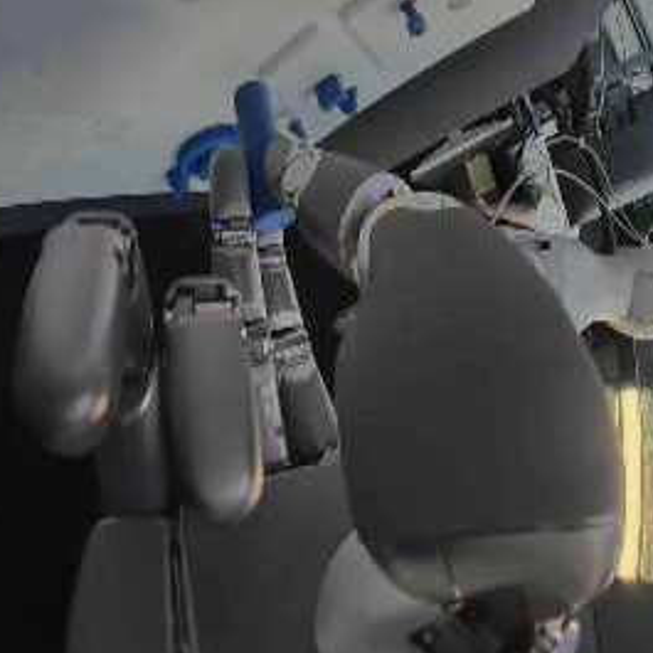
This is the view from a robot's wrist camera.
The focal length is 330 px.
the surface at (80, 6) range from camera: 9.0 centimetres
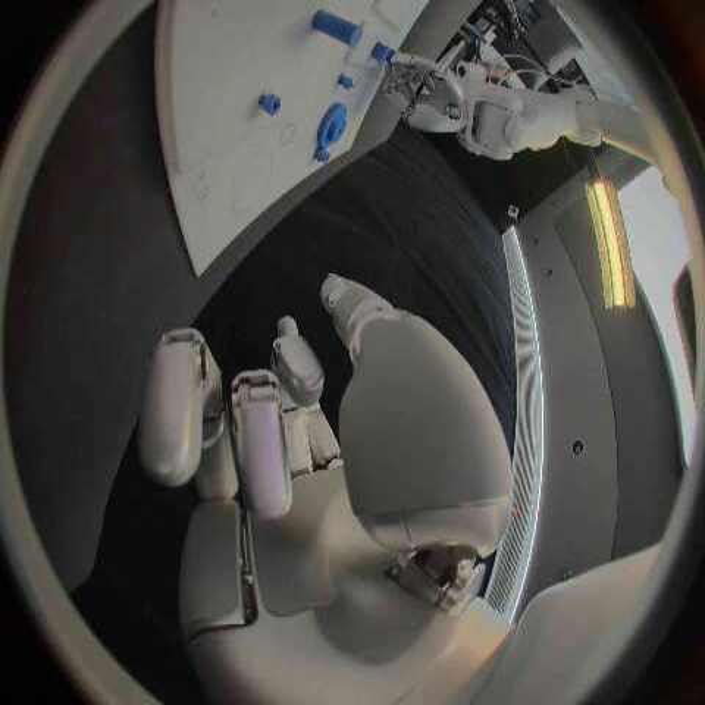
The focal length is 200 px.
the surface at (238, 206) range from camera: 18.7 centimetres
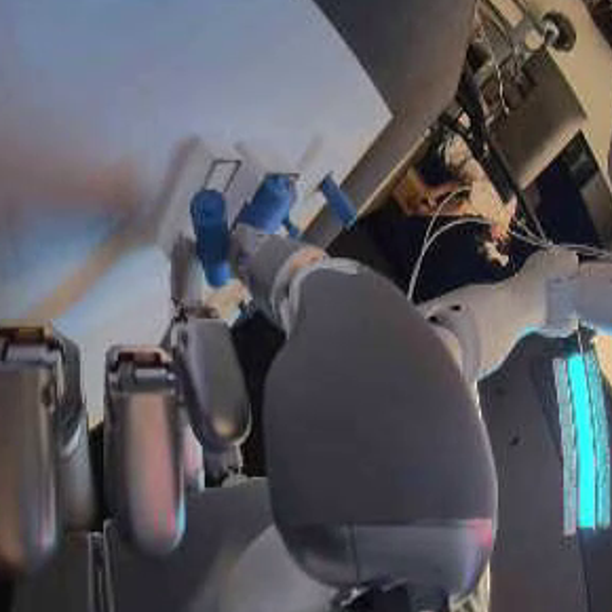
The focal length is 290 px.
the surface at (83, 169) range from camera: 6.9 centimetres
